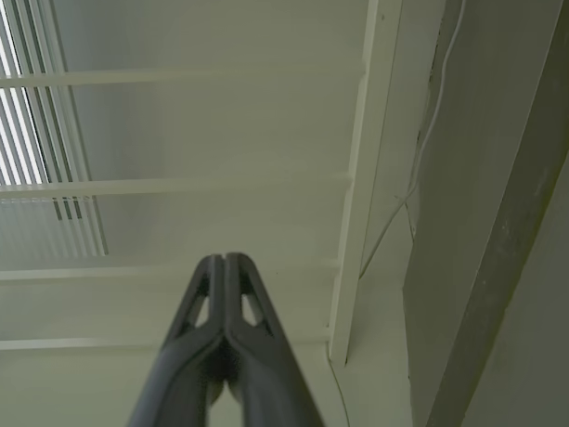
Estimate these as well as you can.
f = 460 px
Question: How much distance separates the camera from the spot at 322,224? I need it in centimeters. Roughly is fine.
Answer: 115

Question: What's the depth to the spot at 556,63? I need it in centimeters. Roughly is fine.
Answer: 64

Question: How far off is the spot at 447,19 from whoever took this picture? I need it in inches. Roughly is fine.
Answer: 35

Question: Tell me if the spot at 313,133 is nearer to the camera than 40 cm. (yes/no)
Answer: No

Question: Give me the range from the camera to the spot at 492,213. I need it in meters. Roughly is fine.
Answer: 0.76

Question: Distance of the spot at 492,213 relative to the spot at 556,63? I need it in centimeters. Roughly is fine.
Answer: 23

